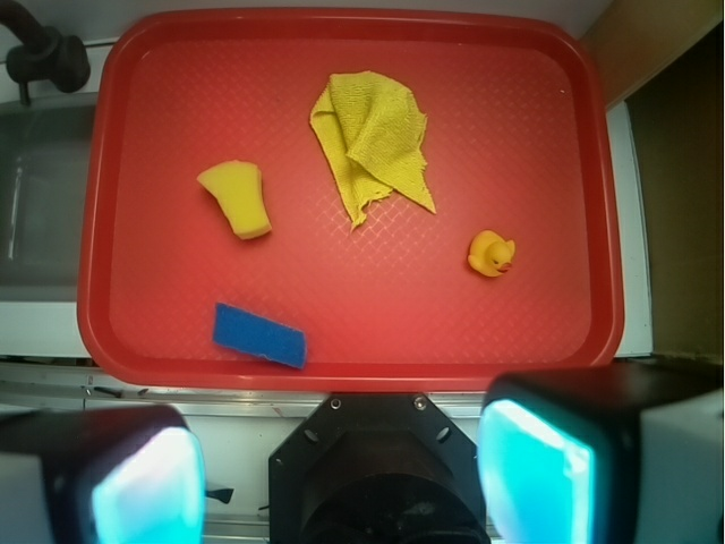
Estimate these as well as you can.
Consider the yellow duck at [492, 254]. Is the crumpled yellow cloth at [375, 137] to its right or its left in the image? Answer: left
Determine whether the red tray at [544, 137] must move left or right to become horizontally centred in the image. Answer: left
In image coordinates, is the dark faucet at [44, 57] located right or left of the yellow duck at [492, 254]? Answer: left
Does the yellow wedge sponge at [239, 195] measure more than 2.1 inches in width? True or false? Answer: false
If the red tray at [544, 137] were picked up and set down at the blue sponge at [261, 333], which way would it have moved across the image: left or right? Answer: left
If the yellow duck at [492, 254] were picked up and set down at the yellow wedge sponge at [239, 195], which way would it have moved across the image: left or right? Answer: left
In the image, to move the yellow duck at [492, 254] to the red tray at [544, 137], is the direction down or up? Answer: up
